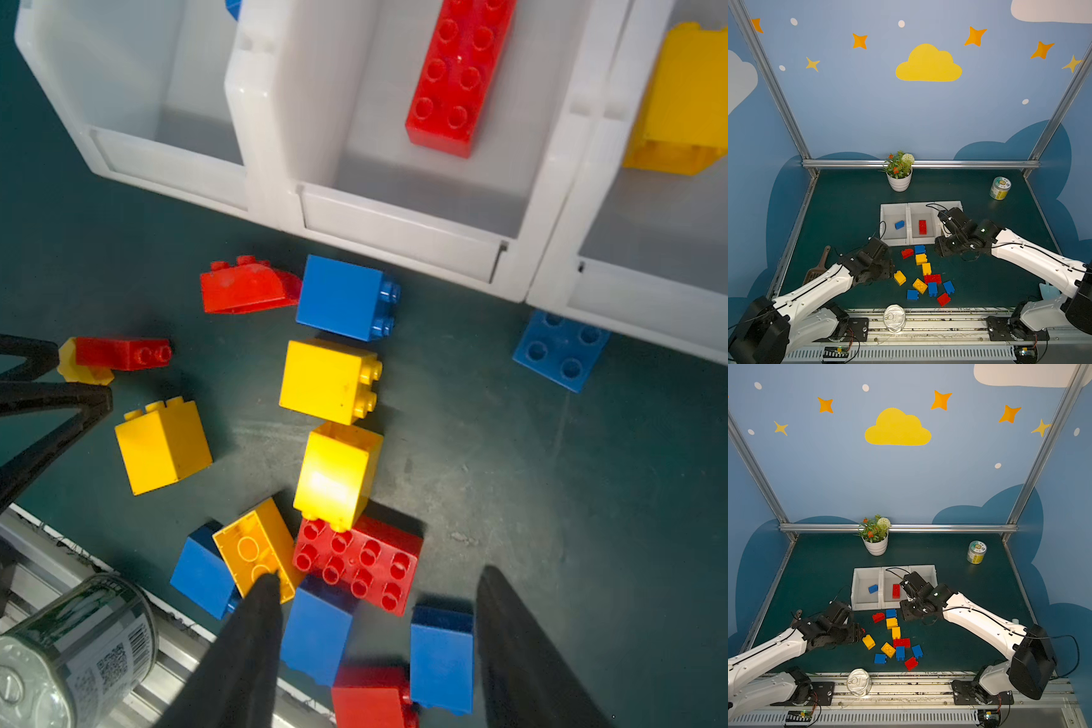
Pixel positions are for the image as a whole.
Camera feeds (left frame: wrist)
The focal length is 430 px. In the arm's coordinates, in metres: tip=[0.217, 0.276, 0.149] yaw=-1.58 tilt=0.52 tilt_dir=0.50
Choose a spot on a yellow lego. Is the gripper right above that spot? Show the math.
Yellow lego: at (694, 100)
Spot straight below the gripper: (434, 448)
Error right in the picture ≈ 0.104 m
Error up in the picture ≈ 0.139 m
Picture right, in the arm's axes = (cos(yaw), sin(yaw)) = (cos(-1.58), sin(-1.58)) = (-0.009, -1.000)
Picture up, in the arm's axes = (-sin(yaw), cos(yaw)) = (1.000, -0.009)
Move = error right × picture right + error up × picture up = 0.104 × (-0.009, -1.000) + 0.139 × (1.000, -0.009) = (0.138, -0.105) m
Target = tip + move = (0.217, 0.276) + (0.138, -0.105) = (0.355, 0.171) m
Length of the move = √(0.138² + (-0.105)²) = 0.173 m
Lined up (within 0.02 m)? 0.173 ≥ 0.02, so no
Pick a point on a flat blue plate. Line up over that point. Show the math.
Flat blue plate: at (558, 348)
Spot straight below the gripper: (434, 448)
Error right in the picture ≈ 0.059 m
Error up in the picture ≈ 0.051 m
Picture right, in the arm's axes = (cos(yaw), sin(yaw)) = (cos(-1.58), sin(-1.58)) = (-0.009, -1.000)
Picture up, in the arm's axes = (-sin(yaw), cos(yaw)) = (1.000, -0.009)
Move = error right × picture right + error up × picture up = 0.059 × (-0.009, -1.000) + 0.051 × (1.000, -0.009) = (0.050, -0.059) m
Target = tip + move = (0.217, 0.276) + (0.050, -0.059) = (0.267, 0.217) m
Length of the move = √(0.050² + (-0.059)²) = 0.077 m
Lined up to begin with (within 0.02 m)? 0.077 ≥ 0.02, so no
